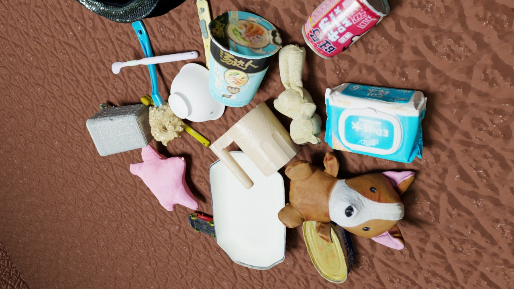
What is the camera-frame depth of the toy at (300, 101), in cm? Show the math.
Opposite edges: (282, 47), (304, 144)
True size across the line of sight ≈ 15.3 cm
Size in pixels = √((304 - 282)² + (144 - 47)²) = 99 px
Focal length ≈ 370 px
Distance from the camera = focal length × true size / size in pixels = 370 × 15.3 / 99 = 57.2 cm
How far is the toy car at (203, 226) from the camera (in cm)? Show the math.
Opposite edges: (188, 215), (215, 237)
True size across the line of sight ≈ 8.6 cm
Size in pixels = √((215 - 188)² + (237 - 215)²) = 35 px
Distance from the camera = focal length × true size / size in pixels = 370 × 8.6 / 35 = 90.9 cm
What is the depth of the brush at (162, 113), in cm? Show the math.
Opposite edges: (132, 23), (178, 137)
True size across the line of sight ≈ 25.2 cm
Size in pixels = √((178 - 132)² + (137 - 23)²) = 123 px
Distance from the camera = focal length × true size / size in pixels = 370 × 25.2 / 123 = 75.8 cm
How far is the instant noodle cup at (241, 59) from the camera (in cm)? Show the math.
Opposite edges: (242, 11), (242, 106)
True size across the line of sight ≈ 15.0 cm
Size in pixels = 106 - 11 = 95 px
Distance from the camera = focal length × true size / size in pixels = 370 × 15.0 / 95 = 58.4 cm
